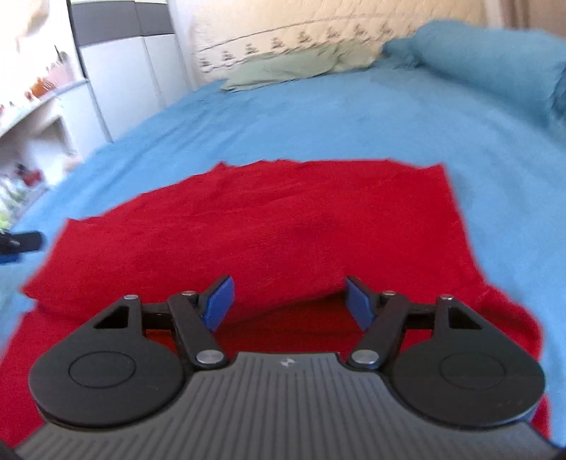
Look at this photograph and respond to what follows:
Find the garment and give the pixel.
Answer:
(269, 226)

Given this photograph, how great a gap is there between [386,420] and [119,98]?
136.8cm

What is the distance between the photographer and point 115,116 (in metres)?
0.92

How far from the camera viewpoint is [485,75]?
0.41 meters

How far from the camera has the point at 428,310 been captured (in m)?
0.08

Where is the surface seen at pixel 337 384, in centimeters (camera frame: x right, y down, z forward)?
(1.1, 3.4, 5.1)

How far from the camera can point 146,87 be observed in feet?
3.65

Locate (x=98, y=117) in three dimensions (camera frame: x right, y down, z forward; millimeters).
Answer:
(-792, -470, 813)

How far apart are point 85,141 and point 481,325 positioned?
3.796 feet

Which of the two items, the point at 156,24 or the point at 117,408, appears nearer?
the point at 117,408

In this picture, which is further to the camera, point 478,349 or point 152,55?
point 152,55

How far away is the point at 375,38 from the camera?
103.4 centimetres

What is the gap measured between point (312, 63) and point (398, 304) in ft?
3.69

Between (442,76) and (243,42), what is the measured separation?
1056 millimetres

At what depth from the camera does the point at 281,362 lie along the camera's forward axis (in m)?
0.06

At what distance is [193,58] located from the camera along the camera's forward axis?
133.6 cm

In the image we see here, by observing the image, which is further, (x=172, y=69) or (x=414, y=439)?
(x=172, y=69)

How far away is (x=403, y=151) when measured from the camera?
32.3 centimetres
